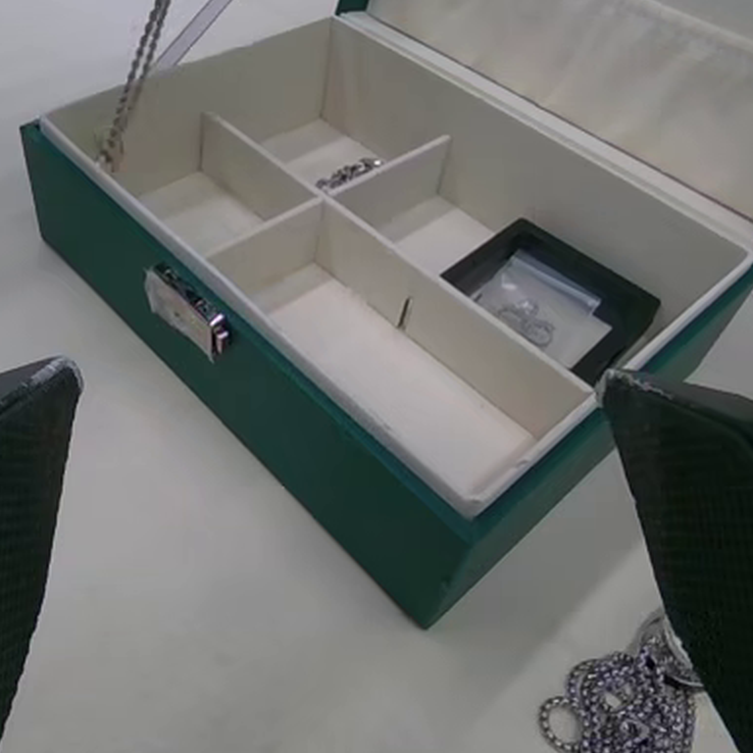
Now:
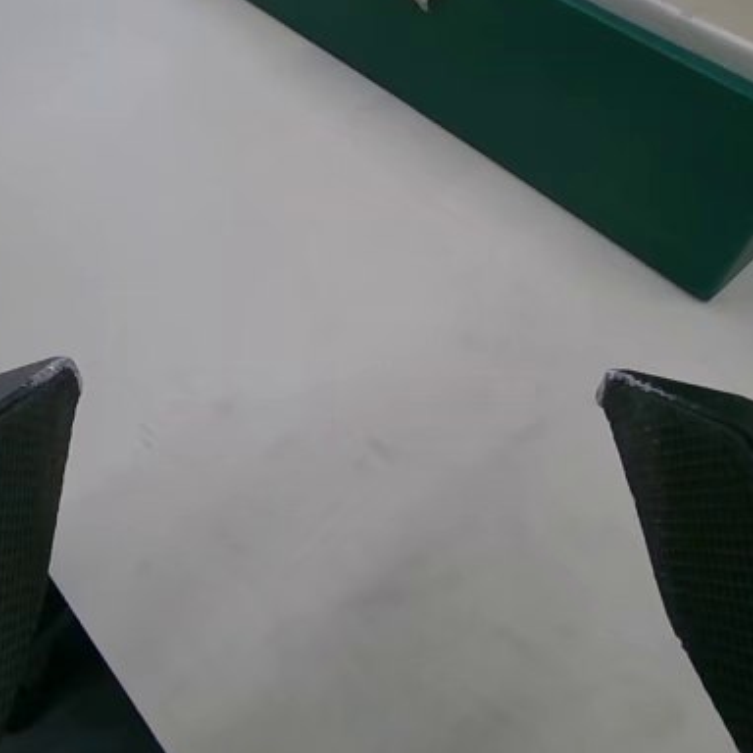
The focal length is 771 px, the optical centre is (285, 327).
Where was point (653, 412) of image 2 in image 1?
on the gripper
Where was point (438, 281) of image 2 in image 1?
[200, 600]
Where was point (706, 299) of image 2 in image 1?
[426, 627]
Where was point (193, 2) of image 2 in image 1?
[43, 288]
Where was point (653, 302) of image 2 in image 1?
[377, 631]
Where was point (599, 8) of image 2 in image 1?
[330, 401]
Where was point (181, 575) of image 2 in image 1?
out of view
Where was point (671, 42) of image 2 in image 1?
[378, 441]
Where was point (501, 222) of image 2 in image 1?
[265, 542]
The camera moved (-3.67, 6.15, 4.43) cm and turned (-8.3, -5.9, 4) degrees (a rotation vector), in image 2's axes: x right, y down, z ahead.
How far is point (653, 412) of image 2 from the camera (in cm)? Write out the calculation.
Same point in image 1: it moves with the camera, so can't triangulate
Depth ≈ 9.2 cm
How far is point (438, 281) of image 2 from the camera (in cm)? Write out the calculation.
Same point in image 1: (200, 600)
Lens distortion: small
Corrected for the turn = (200, 600) rotated by (8.3, 5.9, -4) degrees = (296, 481)
Disparity in y = 481 − 281 = 200 px
Pixels from centre = 481 − 327 = 154 px
Depth = (focal length × move down − pixels from centre × move ahead) / disparity = (771 × 6.15 − 154 × 4.43) / 200 = (4741.65 − 682.22) / 200 = 4059.43 / 200 = 20.3 cm
